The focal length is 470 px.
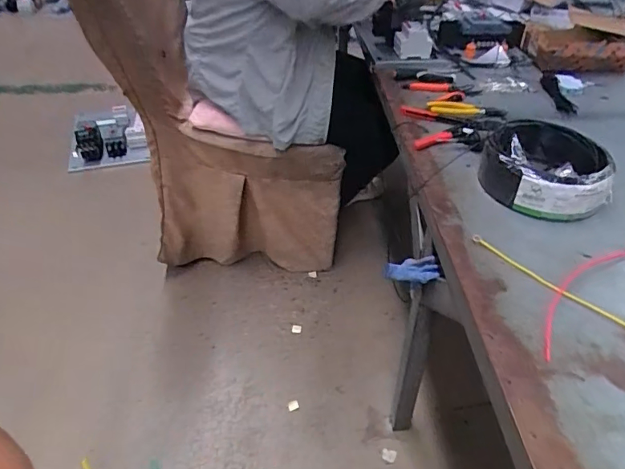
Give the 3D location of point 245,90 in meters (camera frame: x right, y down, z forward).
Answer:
(-0.157, -0.340, 1.130)

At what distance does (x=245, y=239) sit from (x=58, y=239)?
0.78 metres

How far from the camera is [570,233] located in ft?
2.25

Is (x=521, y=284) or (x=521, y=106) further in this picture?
(x=521, y=106)

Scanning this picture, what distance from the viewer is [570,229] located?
0.69 m

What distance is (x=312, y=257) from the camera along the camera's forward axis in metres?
1.42

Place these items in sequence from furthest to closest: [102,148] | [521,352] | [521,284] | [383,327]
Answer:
[102,148] → [383,327] → [521,284] → [521,352]

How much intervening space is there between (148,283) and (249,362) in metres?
0.48

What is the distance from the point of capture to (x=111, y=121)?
2005mm

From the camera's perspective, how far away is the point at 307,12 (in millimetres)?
990

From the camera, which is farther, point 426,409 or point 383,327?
point 383,327

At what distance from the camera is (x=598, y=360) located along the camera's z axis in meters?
0.51

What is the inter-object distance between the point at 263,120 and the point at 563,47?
729 mm

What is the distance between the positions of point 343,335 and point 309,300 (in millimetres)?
145

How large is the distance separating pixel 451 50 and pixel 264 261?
0.79 meters

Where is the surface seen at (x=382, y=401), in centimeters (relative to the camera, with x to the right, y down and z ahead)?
(16.8, 40.2, 113.5)

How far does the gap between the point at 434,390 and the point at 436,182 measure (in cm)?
57.9

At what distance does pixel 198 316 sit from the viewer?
138.0 cm

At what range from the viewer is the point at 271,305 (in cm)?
135.5

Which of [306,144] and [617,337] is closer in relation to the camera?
[617,337]

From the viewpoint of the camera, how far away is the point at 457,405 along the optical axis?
3.539ft

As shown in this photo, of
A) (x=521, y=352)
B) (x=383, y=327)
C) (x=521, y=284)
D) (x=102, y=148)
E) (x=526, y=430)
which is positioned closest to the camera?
(x=526, y=430)

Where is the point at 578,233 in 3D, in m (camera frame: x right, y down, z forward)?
(0.393, -0.002, 0.686)
